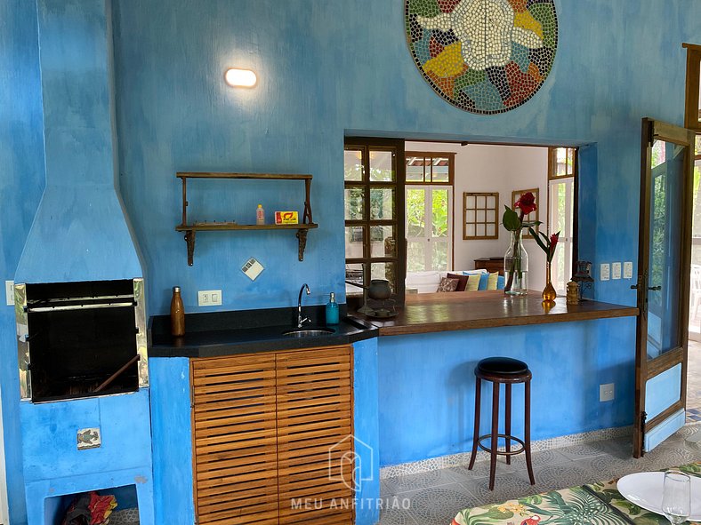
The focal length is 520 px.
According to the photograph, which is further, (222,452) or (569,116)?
(569,116)

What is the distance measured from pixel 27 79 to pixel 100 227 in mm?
908

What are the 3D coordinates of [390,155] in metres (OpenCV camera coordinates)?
(0.25, -0.66, 3.23)

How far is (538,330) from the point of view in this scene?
3.45m

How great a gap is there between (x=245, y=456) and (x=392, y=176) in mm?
1832

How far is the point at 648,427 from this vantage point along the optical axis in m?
3.35

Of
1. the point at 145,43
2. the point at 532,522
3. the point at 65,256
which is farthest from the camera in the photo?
the point at 145,43

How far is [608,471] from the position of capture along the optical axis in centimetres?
317

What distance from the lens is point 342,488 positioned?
2.57 meters

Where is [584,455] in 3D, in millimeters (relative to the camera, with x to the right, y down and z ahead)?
(1536, 1265, 3412)

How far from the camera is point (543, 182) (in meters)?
8.47

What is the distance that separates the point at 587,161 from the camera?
3580 mm

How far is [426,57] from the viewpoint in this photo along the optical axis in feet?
10.0

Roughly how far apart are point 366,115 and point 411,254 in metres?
6.14

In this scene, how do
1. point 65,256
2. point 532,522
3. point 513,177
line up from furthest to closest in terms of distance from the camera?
1. point 513,177
2. point 65,256
3. point 532,522

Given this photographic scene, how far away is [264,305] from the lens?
2.87 metres

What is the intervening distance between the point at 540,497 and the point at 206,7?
8.72ft

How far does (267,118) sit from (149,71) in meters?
0.62

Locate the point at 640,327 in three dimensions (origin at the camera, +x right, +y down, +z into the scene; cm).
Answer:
(181, 40, 324)

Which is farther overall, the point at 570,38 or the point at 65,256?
the point at 570,38

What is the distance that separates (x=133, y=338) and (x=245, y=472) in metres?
0.85

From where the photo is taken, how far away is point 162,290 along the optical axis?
8.87 feet
